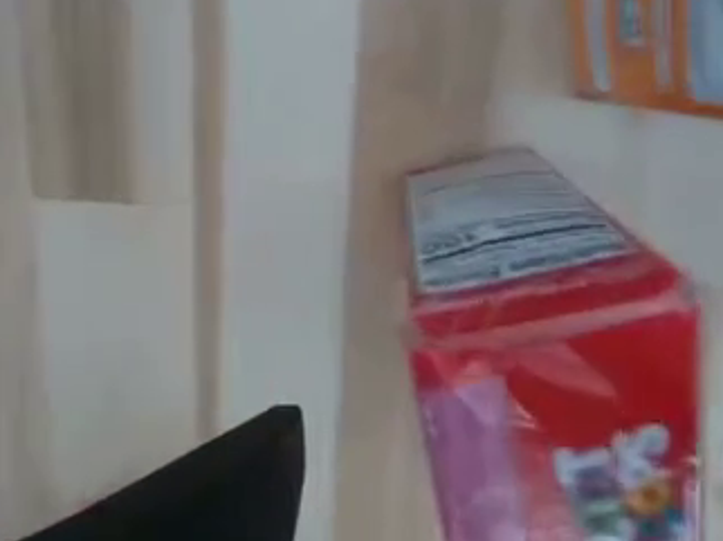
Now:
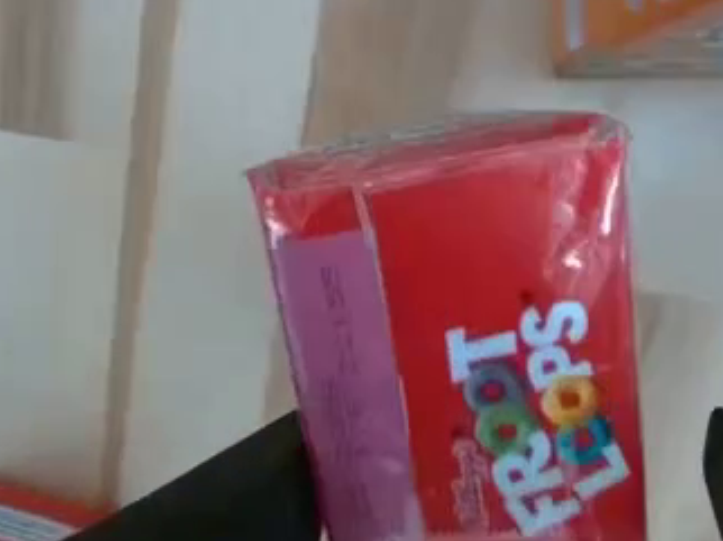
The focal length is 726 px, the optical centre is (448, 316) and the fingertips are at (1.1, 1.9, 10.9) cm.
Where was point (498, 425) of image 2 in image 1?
[594, 516]
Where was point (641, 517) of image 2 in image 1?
out of view
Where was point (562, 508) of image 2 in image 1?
out of view
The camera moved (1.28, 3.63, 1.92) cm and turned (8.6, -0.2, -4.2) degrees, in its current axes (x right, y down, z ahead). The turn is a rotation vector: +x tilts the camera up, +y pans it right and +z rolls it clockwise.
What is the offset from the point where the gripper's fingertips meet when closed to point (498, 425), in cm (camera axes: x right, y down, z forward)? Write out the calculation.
Same point in image 1: (594, 516)
Lens distortion: small
Without the rotation = (594, 516) rotated by (-8.6, 0.2, 4.2) degrees = (585, 651)
Disparity in y = 651 − 425 = 226 px
Pixels from centre = 651 − 316 = 335 px
Depth = (focal length × move down − pixels from centre × move ahead) ÷ disparity = (726 × 3.63 − 335 × 1.92) ÷ 226 = (2635.38 − 643.2) ÷ 226 = 1992.18 ÷ 226 = 8.8 cm
Right of the camera = (x − centre x) × depth ÷ focal length = (498 − 448) × 8.8 ÷ 726 = 0.6 cm
Down from the camera = (y − centre y) × depth ÷ focal length = (425 − 316) × 8.8 ÷ 726 = 1.3 cm
Offset = (right, down, depth) − fingertips = (0.6, 1.3, 8.8) − (1.1, 1.9, 10.9) = (-0.5, -0.6, -2.1) cm
Between the fingers? maybe
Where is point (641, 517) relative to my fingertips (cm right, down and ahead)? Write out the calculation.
Same point in image 1: out of view, so can't triangulate
Estimated depth ≈ 9.1 cm
Right of the camera = (x − centre x) × depth ÷ focal length = (641 − 448) × 9.1 ÷ 726 = 2.4 cm
Down from the camera = (y − centre y) × depth ÷ focal length = (517 − 316) × 9.1 ÷ 726 = 2.5 cm
Offset = (right, down, depth) − fingertips = (2.4, 2.5, 9.1) − (1.1, 1.9, 10.9) = (1.3, 0.6, -1.8) cm
Between the fingers? yes
